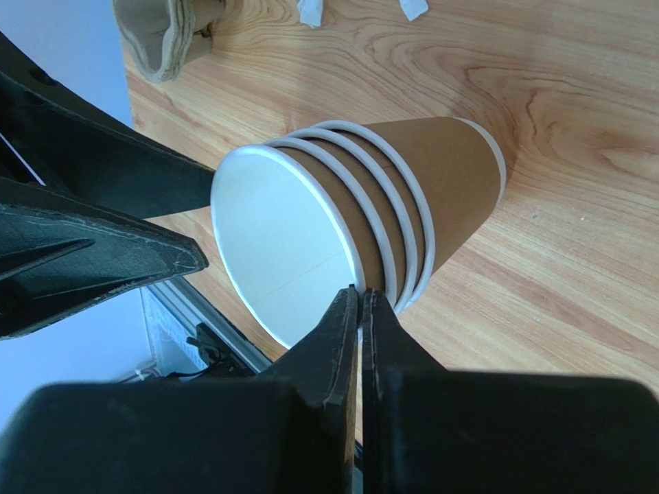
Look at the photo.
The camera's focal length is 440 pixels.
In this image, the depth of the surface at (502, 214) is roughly 256 mm.
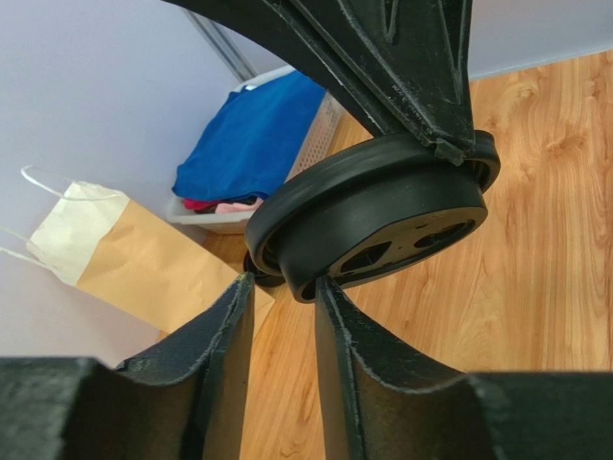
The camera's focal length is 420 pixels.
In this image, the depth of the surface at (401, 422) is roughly 49 mm.
